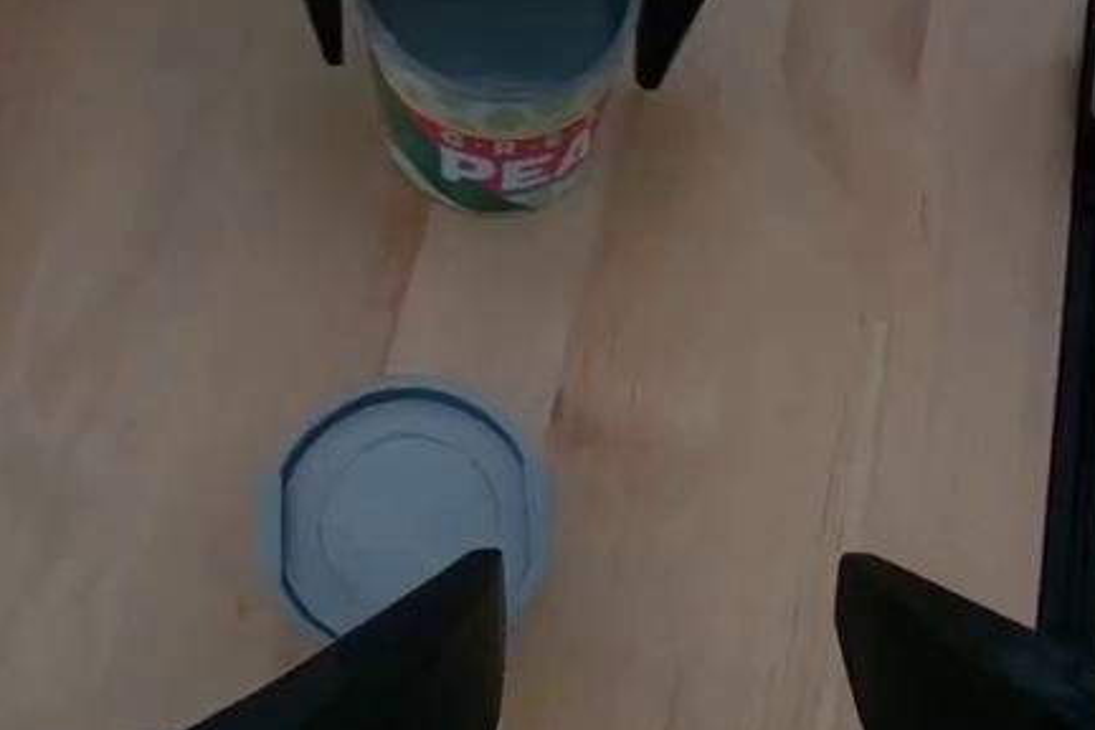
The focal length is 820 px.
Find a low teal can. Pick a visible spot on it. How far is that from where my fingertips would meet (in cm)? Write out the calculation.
Where the fingertips would meet: pixel (684, 596), depth ≈ 11.0 cm
Low teal can: pixel (498, 128), depth ≈ 18.9 cm
Forward = object depth - fingertip depth = 18.9 - 11.0 = 7.9 cm
Right of the fingertips ≈ -3.6 cm
Down from the fingertips ≈ -9.4 cm
Distance = sqrt(forward^2 + right^2 + down^2) = sqrt(7.9^2 + (-3.6)^2 + (-9.4)^2) = 12.8 cm
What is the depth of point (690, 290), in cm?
23.8
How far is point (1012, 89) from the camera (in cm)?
27.0
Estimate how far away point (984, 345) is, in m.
0.251
